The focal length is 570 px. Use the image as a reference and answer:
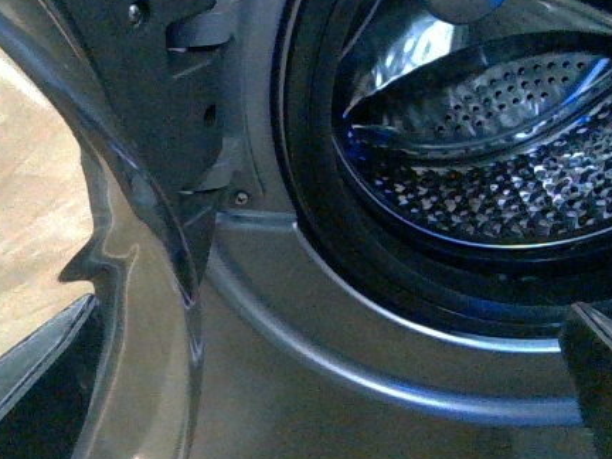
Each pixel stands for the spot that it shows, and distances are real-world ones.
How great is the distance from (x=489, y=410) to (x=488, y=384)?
0.02 m

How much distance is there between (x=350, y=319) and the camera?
1.347ft

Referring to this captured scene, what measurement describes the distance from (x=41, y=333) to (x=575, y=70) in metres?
0.84

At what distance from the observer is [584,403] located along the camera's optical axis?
3.75 inches

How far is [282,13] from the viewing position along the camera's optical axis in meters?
0.28

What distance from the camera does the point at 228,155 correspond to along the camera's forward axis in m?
0.32

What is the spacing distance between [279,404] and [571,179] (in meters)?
0.41

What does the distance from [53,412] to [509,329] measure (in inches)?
15.74

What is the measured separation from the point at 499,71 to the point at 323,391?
0.55 metres

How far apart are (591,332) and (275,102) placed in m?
0.24

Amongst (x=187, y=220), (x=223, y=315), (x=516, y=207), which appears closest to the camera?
(x=187, y=220)

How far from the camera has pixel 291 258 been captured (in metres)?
0.38

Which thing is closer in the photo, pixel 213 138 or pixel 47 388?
pixel 47 388

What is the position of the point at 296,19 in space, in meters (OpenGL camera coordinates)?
(-0.005, 0.106, -0.283)

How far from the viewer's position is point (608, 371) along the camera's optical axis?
8.9 cm

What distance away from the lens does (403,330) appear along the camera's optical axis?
414 mm

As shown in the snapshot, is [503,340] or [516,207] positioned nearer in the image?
[503,340]

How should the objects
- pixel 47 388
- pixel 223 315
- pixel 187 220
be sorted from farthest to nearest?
pixel 223 315 > pixel 187 220 > pixel 47 388

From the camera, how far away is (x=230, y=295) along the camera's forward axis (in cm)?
38.3

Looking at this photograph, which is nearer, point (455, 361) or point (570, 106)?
point (455, 361)

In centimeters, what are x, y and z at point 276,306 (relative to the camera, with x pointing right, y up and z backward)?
(-2.1, -5.4, -40.2)

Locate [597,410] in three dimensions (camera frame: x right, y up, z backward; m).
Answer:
(0.046, -0.028, -0.092)

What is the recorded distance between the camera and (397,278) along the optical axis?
408mm
